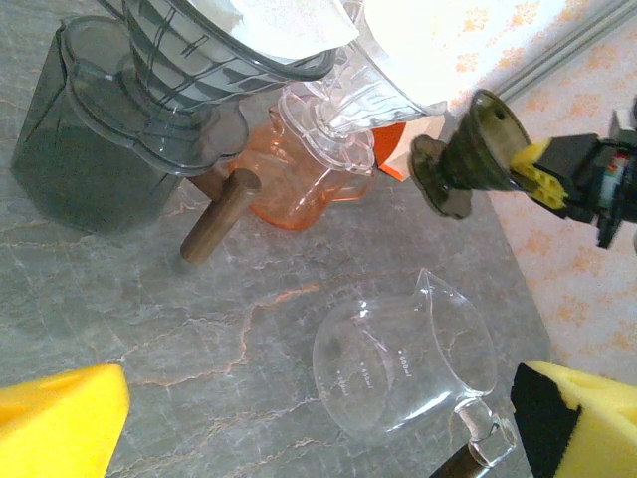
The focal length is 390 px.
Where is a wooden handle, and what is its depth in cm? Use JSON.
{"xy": [242, 186], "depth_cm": 22.0}
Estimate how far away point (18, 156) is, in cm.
21.9
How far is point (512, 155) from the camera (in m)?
0.374
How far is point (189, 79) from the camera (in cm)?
16.1
